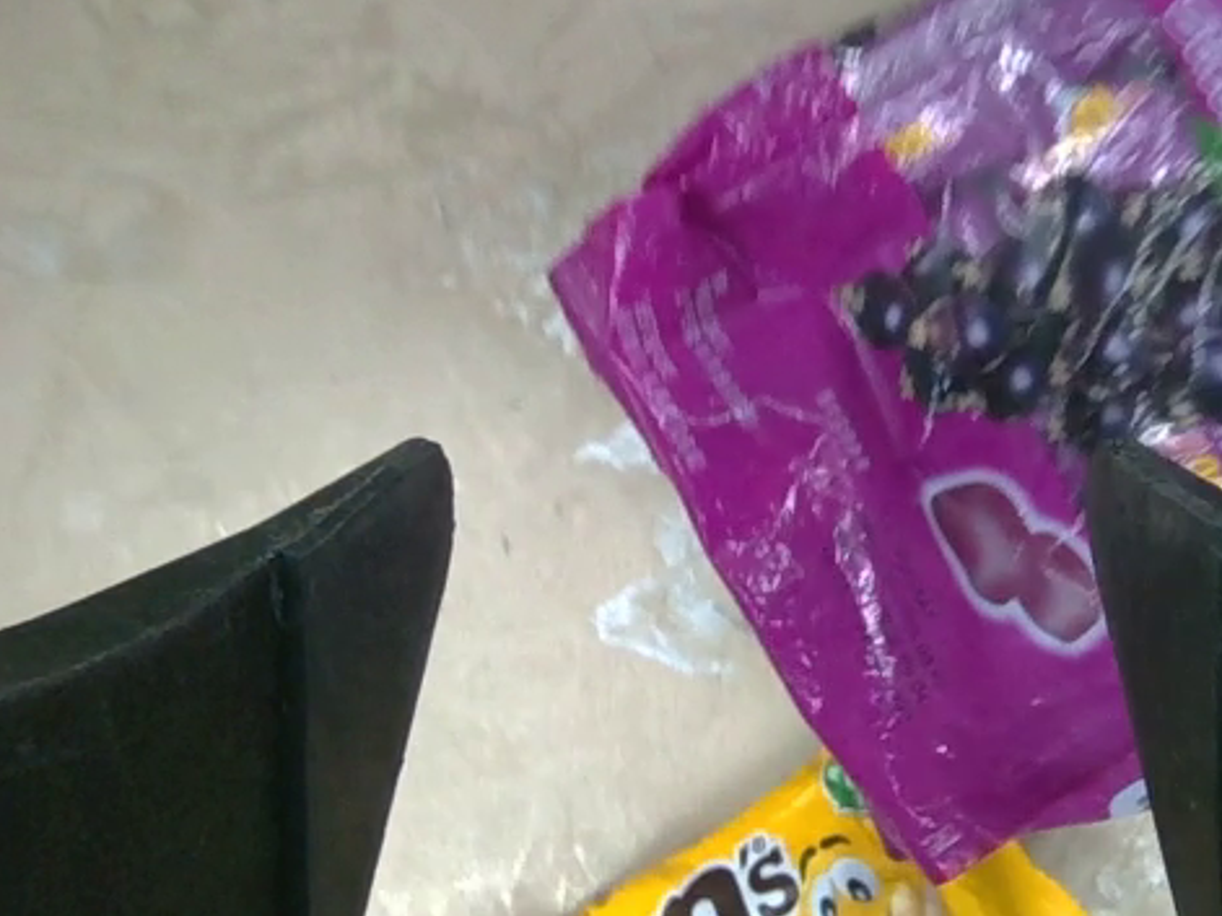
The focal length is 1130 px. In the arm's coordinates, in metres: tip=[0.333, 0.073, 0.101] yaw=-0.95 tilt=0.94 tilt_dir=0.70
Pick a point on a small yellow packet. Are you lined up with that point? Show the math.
Small yellow packet: at (795, 886)
Where the gripper would land, going straight down: (801, 448)
Error right in the image ≈ -0.002 m
Error up in the image ≈ -0.084 m
Image right, in the arm's axes = (cos(yaw), sin(yaw)) = (cos(-0.95), sin(-0.95)) = (0.582, -0.813)
Image up, in the arm's axes = (-sin(yaw), cos(yaw)) = (0.813, 0.582)
Move = error right × image right + error up × image up = -0.002 × (0.582, -0.813) + (-0.084) × (0.813, 0.582) = (-0.069, -0.047) m
New position = tip + move = (0.333, 0.073) + (-0.069, -0.047) = (0.264, 0.026) m
Distance to move = √((-0.069)² + (-0.047)²) = 0.083 m
Lined up (within 0.02 m)? 0.083 ≥ 0.02, so no
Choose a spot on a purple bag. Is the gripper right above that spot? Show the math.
Purple bag: at (1122, 206)
Where the gripper would land, going straight down: (801, 448)
Error right in the image ≈ 0.054 m
Error up in the image ≈ 0.041 m
Image right, in the arm's axes = (cos(yaw), sin(yaw)) = (cos(-0.95), sin(-0.95)) = (0.582, -0.813)
Image up, in the arm's axes = (-sin(yaw), cos(yaw)) = (0.813, 0.582)
Move = error right × image right + error up × image up = 0.054 × (0.582, -0.813) + 0.041 × (0.813, 0.582) = (0.065, -0.020) m
New position = tip + move = (0.333, 0.073) + (0.065, -0.020) = (0.398, 0.053) m
Distance to move = √(0.065² + (-0.020)²) = 0.068 m
Lined up (within 0.02 m)? 0.068 ≥ 0.02, so no
